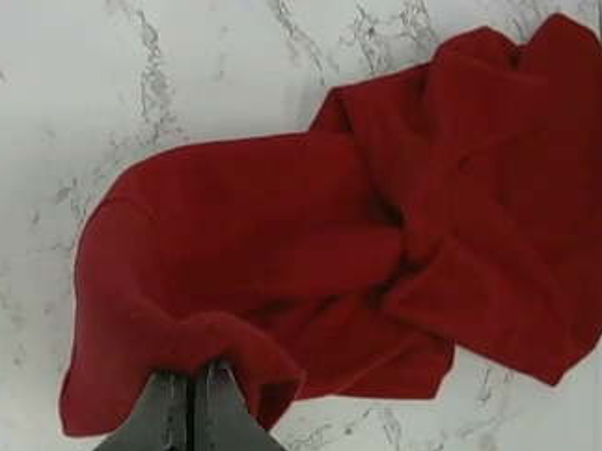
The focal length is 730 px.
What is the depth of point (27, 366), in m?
0.41
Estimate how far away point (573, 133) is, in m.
0.50
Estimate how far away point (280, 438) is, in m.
0.44
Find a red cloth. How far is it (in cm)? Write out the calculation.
Location: (377, 252)
Opposite edges: (352, 83), (400, 399)
Span in pixels = sqrt((400 - 352)^2 + (399 - 83)^2) = 320 px
Real span ≈ 19.7 cm
Distance from the camera = focal length * real span / span in pixels = 730 * 19.7 / 320 = 44.9 cm
